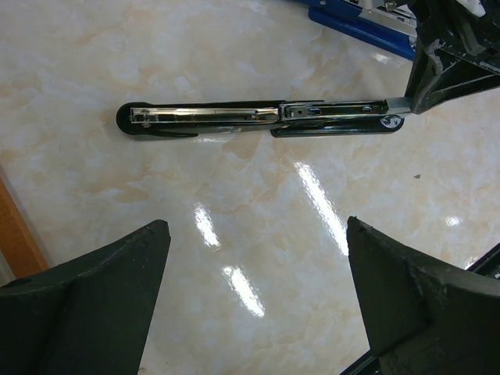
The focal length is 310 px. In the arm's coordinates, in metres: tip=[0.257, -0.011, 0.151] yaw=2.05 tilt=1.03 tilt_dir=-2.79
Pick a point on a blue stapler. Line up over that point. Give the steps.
Blue stapler: pixel (384, 25)
Spot straight below the gripper: (226, 229)
Gap right in the picture ~ 0.163 m
Gap up in the picture ~ 0.217 m
Picture right, in the arm's axes = (cos(yaw), sin(yaw)) = (cos(2.05), sin(2.05)) = (-0.461, 0.887)
Picture up, in the arm's axes = (-sin(yaw), cos(yaw)) = (-0.887, -0.461)
Move = gap right * picture right + gap up * picture up = 0.163 * (-0.461, 0.887) + 0.217 * (-0.887, -0.461) = (-0.268, 0.045) m
Target = tip + move = (0.257, -0.011) + (-0.268, 0.045) = (-0.011, 0.034) m
Length of the move = sqrt((-0.268)**2 + 0.045**2) = 0.272 m
Lined up to begin with (within 0.02 m)? 0.272 >= 0.02, so no
